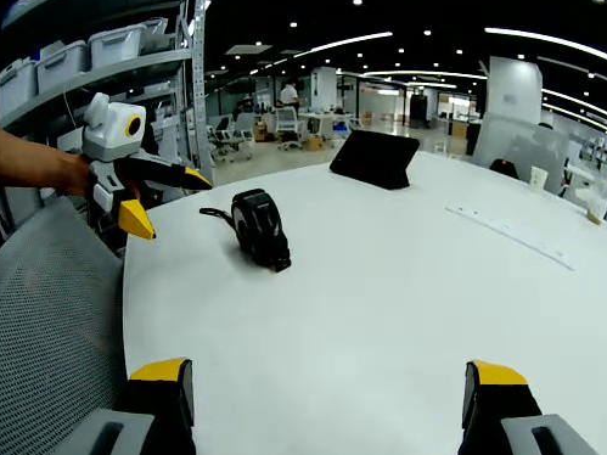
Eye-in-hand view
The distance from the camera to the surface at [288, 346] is 21.3 cm.
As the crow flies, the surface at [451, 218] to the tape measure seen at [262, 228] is 34.6 cm.
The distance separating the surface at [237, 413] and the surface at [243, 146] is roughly 488.5 cm.
